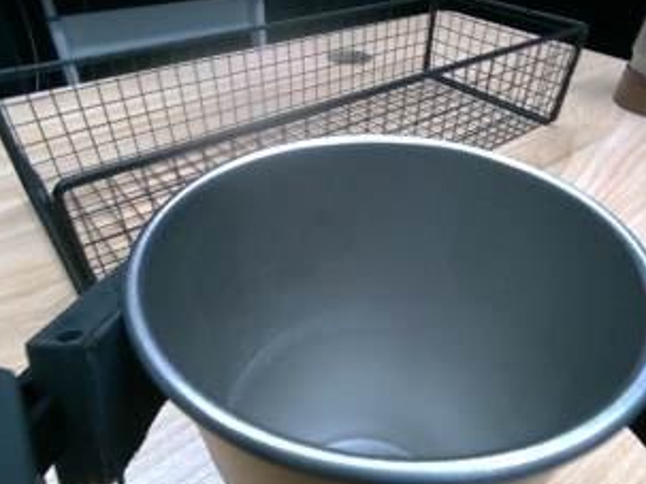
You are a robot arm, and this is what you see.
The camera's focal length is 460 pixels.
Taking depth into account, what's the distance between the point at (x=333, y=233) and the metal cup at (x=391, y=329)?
That's roughly 1.3 inches.
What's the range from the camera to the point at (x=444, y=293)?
I'd say 4.5 inches.
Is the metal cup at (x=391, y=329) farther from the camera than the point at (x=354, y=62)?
No.
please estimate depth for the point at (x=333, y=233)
I'd say 4.4 inches.
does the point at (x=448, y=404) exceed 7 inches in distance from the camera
No.
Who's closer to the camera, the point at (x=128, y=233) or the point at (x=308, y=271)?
Going with the point at (x=308, y=271).
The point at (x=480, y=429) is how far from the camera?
4.2 inches.
